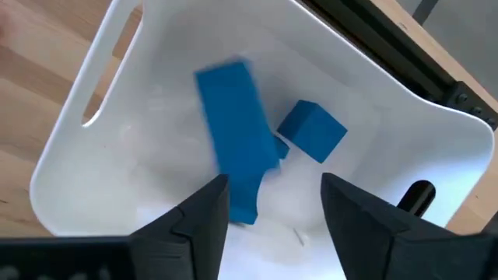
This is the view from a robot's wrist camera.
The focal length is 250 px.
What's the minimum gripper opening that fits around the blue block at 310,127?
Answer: around 0.040m
